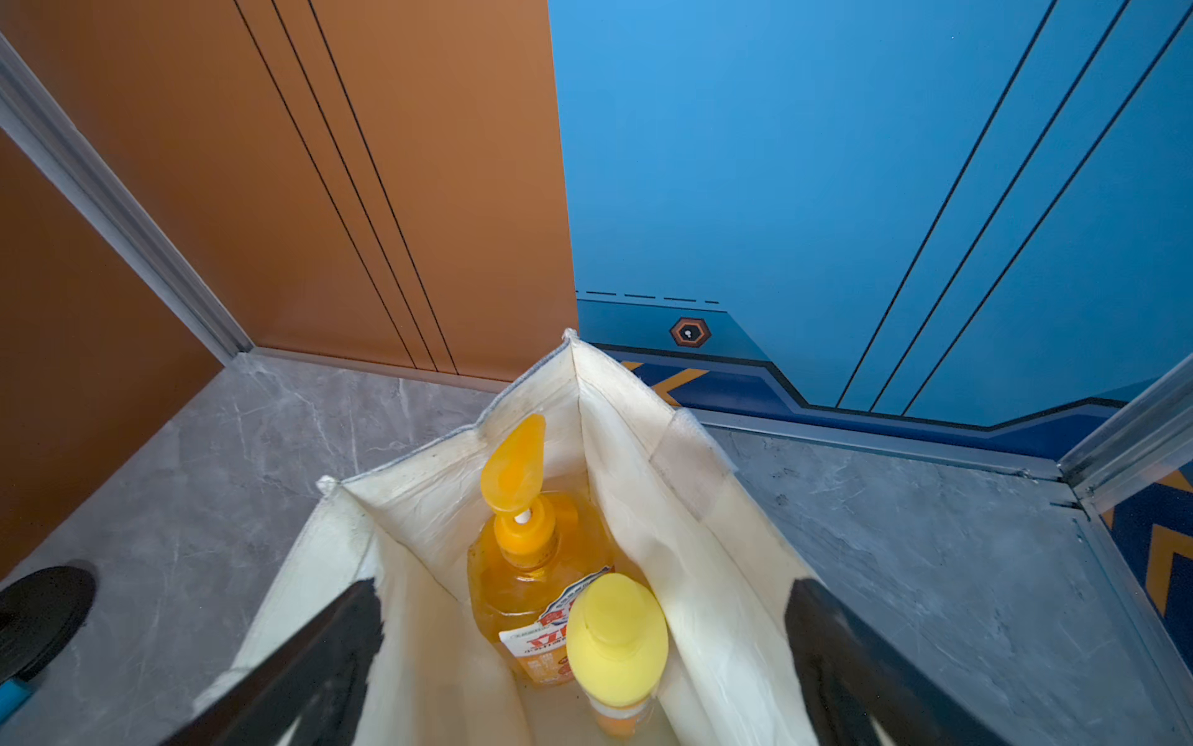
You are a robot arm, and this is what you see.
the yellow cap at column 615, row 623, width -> 5.1 centimeters
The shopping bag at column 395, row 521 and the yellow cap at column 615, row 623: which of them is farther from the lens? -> the shopping bag
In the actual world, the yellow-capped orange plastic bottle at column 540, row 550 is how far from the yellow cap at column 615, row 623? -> 6.1 centimeters
